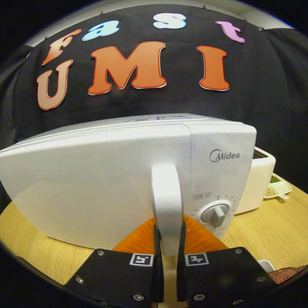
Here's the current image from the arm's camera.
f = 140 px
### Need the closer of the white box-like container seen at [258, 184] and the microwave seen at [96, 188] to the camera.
microwave

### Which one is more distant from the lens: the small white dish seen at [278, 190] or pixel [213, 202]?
small white dish seen at [278, 190]

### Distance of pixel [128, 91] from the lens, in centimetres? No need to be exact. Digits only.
51

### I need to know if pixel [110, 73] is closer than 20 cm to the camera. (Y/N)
N

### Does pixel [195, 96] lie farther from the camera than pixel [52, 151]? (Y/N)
Y

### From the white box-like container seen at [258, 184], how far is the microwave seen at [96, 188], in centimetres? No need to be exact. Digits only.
28

